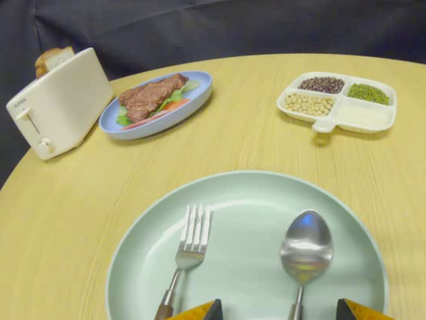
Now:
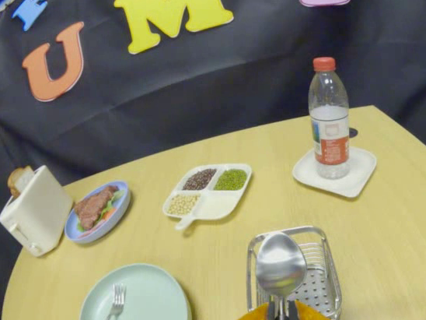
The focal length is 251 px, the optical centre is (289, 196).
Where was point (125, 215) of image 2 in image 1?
[202, 109]
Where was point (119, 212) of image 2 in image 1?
[193, 104]
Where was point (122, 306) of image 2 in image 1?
[205, 246]
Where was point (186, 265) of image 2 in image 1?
[329, 184]
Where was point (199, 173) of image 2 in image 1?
[318, 78]
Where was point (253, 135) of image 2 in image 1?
[368, 64]
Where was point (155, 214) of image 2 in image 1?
[257, 112]
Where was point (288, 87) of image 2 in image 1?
[398, 32]
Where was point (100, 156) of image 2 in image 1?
[156, 58]
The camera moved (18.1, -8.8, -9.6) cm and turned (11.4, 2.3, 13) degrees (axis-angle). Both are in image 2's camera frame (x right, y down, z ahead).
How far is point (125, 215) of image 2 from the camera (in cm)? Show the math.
Match in image 1: (202, 109)
Lens distortion: too large to triangulate
Estimated depth: about 44.9 cm
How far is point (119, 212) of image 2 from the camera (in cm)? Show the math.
Match in image 1: (193, 104)
Lens distortion: too large to triangulate
Estimated depth: about 42.5 cm
